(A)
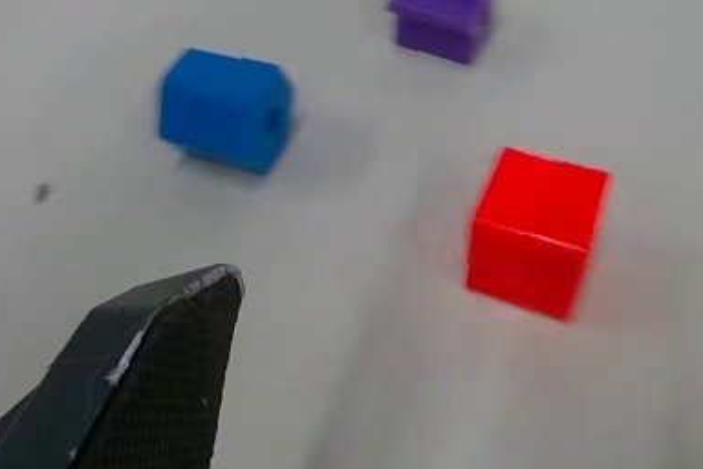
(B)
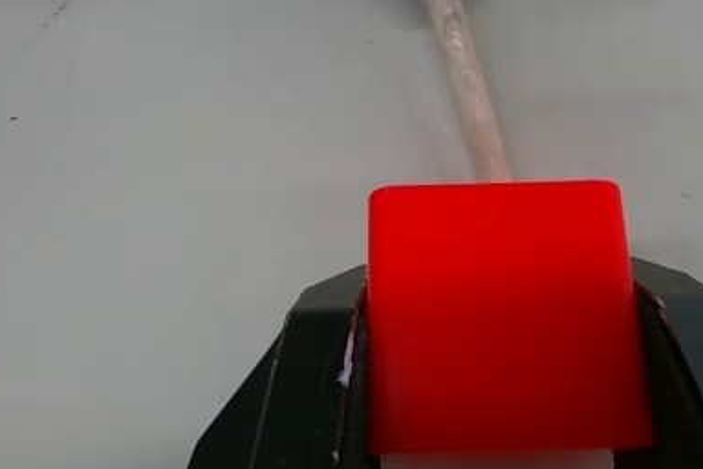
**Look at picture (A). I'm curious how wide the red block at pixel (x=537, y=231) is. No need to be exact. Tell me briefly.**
Looks like 3 cm.

